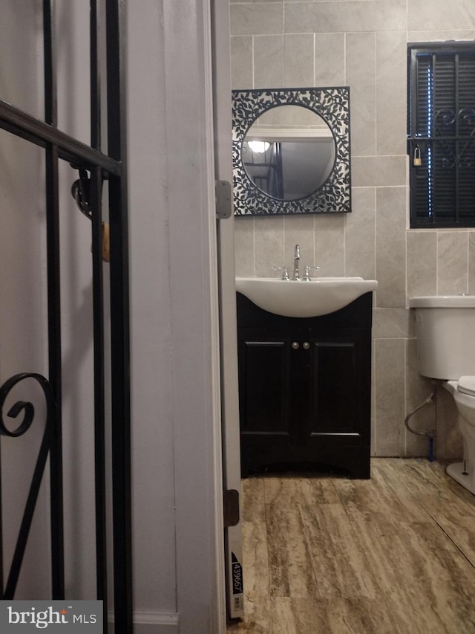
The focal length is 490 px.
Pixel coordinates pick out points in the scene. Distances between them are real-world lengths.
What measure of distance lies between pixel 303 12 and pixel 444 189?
1.11m

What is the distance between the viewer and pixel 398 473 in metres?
2.23

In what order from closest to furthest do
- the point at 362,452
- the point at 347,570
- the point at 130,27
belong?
the point at 130,27 < the point at 347,570 < the point at 362,452

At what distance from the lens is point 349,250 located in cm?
244

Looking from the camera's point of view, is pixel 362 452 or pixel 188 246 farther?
pixel 362 452

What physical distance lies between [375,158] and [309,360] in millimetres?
1072

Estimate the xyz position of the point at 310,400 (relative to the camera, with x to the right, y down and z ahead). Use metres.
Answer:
(0.32, 0.36, 2.14)

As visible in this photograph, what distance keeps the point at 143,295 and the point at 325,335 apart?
126 centimetres

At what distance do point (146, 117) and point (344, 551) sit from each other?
1.36m

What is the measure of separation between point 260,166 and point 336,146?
39 centimetres

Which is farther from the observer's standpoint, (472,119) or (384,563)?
(472,119)

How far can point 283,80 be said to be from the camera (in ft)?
7.86

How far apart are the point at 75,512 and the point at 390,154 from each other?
2136 millimetres

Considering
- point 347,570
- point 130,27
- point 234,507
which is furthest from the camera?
point 347,570

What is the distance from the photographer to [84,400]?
1.01m

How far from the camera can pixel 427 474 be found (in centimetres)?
221

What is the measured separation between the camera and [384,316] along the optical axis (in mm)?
2445

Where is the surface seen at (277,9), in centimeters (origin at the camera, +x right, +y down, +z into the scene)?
(19, -149, 236)

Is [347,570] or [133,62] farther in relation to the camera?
[347,570]

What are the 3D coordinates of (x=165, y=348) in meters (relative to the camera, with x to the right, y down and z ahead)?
(-0.15, 0.07, 1.01)

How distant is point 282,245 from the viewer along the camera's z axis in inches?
96.3

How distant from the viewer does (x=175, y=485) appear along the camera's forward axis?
1024mm

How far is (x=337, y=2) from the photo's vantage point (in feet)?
7.73
